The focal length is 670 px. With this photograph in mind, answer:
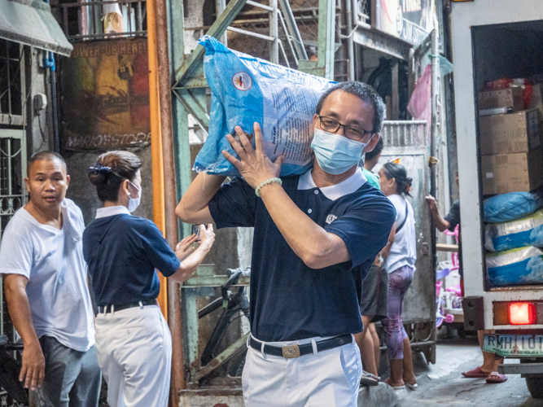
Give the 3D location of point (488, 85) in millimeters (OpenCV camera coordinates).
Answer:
(1461, -799, 4516)

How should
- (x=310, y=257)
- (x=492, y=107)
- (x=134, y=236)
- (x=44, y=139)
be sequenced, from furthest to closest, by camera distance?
(x=44, y=139)
(x=492, y=107)
(x=134, y=236)
(x=310, y=257)

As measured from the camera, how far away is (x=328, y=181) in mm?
2334

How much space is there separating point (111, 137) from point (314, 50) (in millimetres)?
4192

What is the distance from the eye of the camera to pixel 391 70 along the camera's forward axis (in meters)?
11.8

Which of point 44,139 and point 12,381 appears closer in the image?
point 12,381

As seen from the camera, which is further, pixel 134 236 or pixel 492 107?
pixel 492 107

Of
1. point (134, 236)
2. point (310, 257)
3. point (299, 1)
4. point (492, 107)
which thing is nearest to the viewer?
point (310, 257)

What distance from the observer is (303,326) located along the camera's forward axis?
2191mm

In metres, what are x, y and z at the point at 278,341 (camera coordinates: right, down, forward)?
(0.02, 0.46, 2.24)

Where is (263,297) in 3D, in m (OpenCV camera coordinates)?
(-0.03, 0.32, 2.29)

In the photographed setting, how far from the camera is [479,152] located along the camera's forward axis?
404 centimetres

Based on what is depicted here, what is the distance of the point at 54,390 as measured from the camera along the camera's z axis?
11.8 feet

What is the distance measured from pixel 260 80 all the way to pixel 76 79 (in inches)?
176

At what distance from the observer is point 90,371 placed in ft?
12.5

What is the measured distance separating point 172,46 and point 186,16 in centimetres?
518

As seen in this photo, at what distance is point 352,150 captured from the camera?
2.21m

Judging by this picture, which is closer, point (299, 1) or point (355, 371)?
point (355, 371)

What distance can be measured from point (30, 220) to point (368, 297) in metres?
2.82

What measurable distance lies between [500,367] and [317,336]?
8.07 ft

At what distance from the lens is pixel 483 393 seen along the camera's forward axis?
19.0 feet

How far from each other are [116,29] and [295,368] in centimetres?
521

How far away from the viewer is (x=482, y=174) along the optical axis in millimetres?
4223
